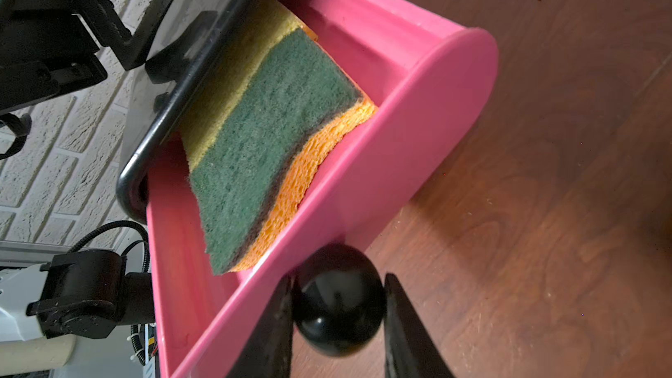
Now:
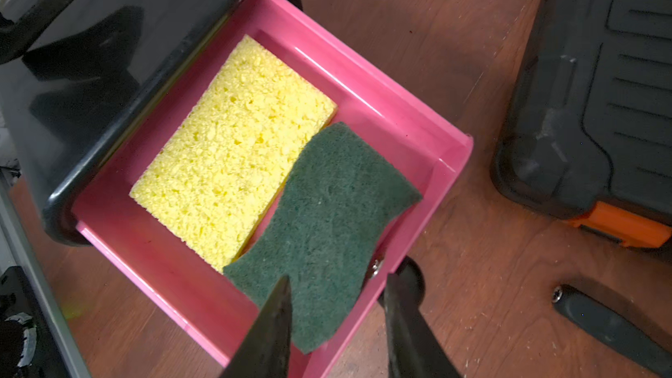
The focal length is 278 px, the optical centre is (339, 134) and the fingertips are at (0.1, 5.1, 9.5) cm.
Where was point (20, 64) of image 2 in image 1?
[146, 71]
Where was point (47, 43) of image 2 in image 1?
[158, 51]
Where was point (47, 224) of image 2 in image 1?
[122, 200]
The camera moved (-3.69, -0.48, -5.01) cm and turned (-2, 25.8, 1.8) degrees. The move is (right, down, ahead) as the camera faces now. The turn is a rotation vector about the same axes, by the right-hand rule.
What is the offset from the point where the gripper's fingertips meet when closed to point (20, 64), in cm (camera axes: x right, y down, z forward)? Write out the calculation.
In image 1: (146, 71)
Lens distortion: small
Corrected for the turn = (146, 71) rotated by (2, -25.8, -1.8) degrees = (-164, 27)
Shift in x = -164 - 20 = -184 px
Pixels from centre = -164 - 339 = -503 px
Depth = (focal length * move right - pixels from centre * move ahead) / shift = (278 * (-3.69) - (-503) * (-5.01)) / (-184) = (-1025.82 - 2520.03) / (-184) = -3545.85 / (-184) = 19.3 cm
Right of the camera ≈ -22.2 cm
Down from the camera ≈ -4.5 cm
From the fingertips = (right, down, depth) - fingertips = (-22.2, -4.5, 19.3) - (0.1, 5.1, 9.5) = (-22.3, -9.6, 9.8) cm
If I closed now, would that point be between the fingertips? no
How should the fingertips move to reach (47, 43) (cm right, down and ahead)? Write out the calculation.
In image 1: (158, 51)
Lens distortion: small
Corrected for the turn = (158, 51) rotated by (2, -25.8, -1.8) degrees = (-134, -4)
Shift in x = -134 - 47 = -181 px
Pixels from centre = -134 - 339 = -473 px
Depth = (focal length * move right - pixels from centre * move ahead) / shift = (278 * (-3.69) - (-473) * (-5.01)) / (-181) = (-1025.82 - 2369.73) / (-181) = -3395.55 / (-181) = 18.8 cm
Right of the camera ≈ -19.8 cm
Down from the camera ≈ -5.7 cm
From the fingertips = (right, down, depth) - fingertips = (-19.8, -5.7, 18.8) - (0.1, 5.1, 9.5) = (-19.9, -10.8, 9.3) cm
If I closed now, would that point be between the fingertips? no
